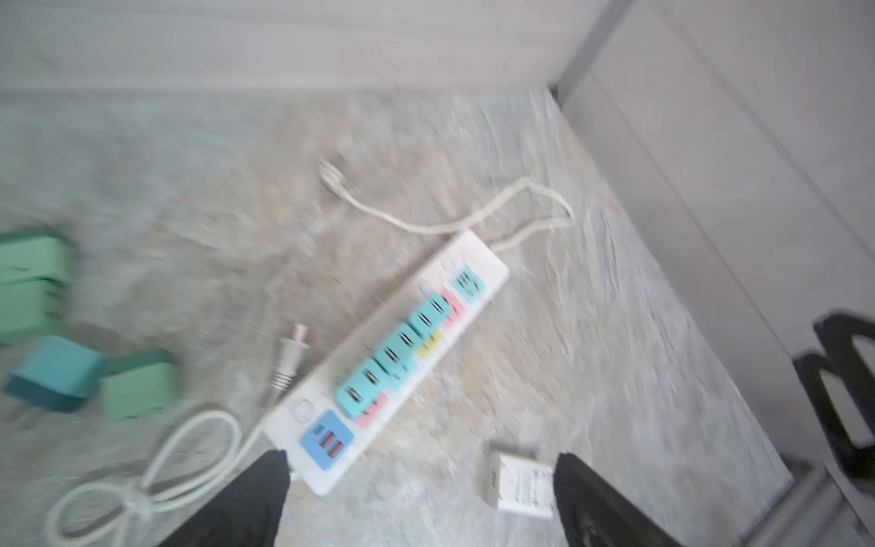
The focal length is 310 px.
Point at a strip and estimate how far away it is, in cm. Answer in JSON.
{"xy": [473, 258], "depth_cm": 37.2}
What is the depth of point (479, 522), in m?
0.294
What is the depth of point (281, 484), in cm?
8.7
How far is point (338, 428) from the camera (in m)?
0.263
